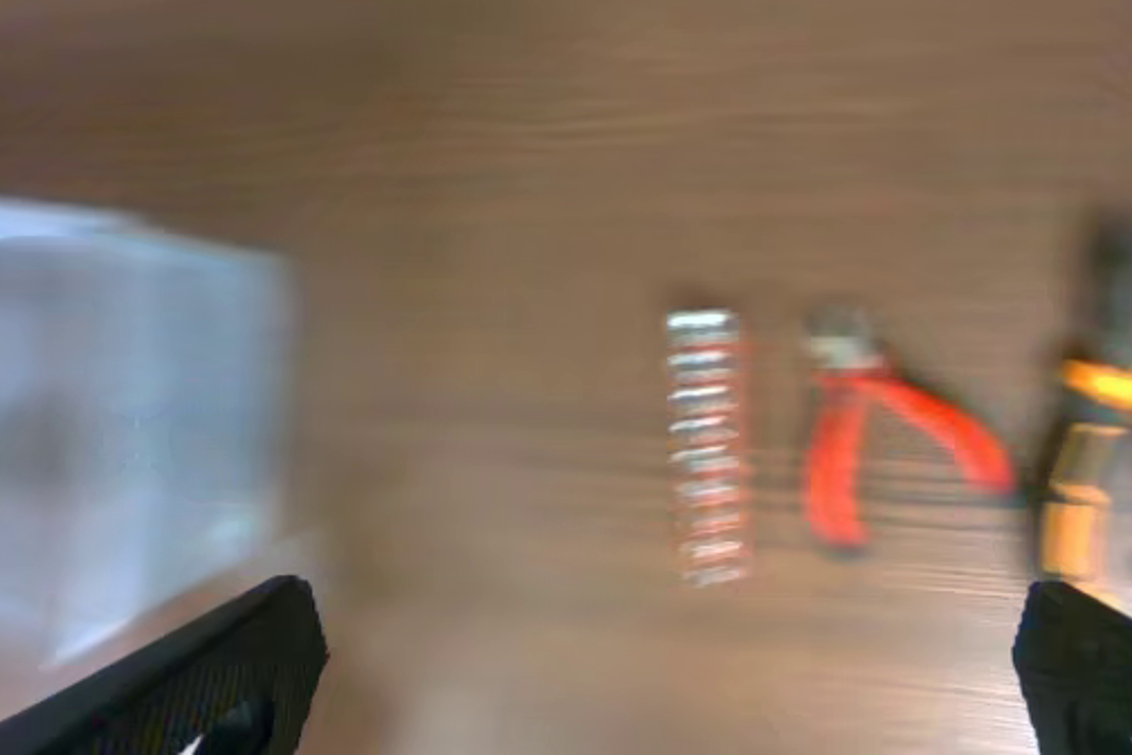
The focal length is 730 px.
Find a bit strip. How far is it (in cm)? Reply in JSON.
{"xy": [708, 446], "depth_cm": 33.0}
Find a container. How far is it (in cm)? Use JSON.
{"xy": [104, 416], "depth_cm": 42.2}
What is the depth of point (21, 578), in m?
0.442
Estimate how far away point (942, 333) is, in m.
0.303
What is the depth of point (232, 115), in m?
0.385
